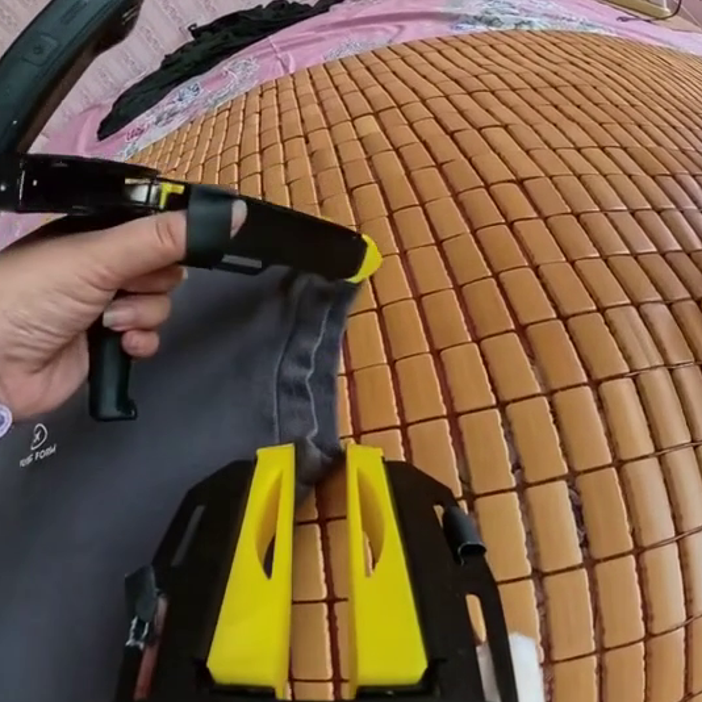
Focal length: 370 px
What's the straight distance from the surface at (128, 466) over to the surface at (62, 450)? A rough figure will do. 0.09 m
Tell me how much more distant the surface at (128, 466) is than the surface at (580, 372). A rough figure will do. 0.05 m
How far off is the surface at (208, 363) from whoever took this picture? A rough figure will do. 0.24 m
